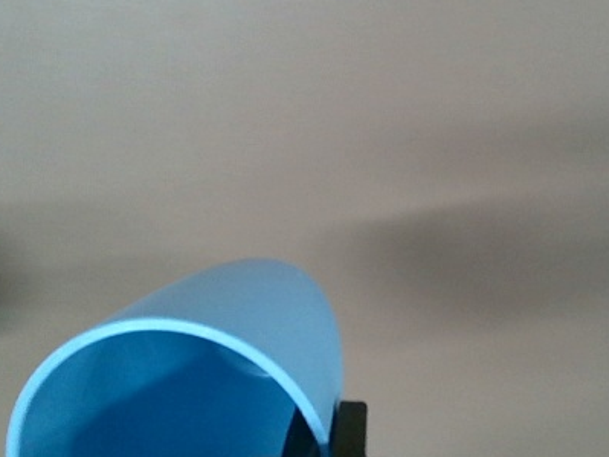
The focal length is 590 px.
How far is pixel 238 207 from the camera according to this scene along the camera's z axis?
1.246 feet

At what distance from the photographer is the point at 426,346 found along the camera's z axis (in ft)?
1.29

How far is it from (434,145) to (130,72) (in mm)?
186

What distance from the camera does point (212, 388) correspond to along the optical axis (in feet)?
0.74

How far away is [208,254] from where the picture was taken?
39.4 centimetres

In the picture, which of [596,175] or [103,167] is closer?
[596,175]

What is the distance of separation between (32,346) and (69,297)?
0.05 meters

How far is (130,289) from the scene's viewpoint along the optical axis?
41.0 cm

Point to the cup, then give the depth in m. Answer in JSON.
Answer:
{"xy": [171, 411], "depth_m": 0.205}

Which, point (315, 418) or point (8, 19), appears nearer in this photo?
point (315, 418)

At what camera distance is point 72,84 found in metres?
0.37

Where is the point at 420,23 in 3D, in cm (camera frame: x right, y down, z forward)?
(6.6, -11.6, 32.8)

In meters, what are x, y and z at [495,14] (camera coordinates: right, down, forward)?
(0.107, -0.120, 0.320)

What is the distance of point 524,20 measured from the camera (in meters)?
0.32

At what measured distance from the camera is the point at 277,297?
0.18m

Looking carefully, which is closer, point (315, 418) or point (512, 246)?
point (315, 418)

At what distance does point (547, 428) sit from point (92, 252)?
0.33m

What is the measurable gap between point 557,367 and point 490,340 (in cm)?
5.1
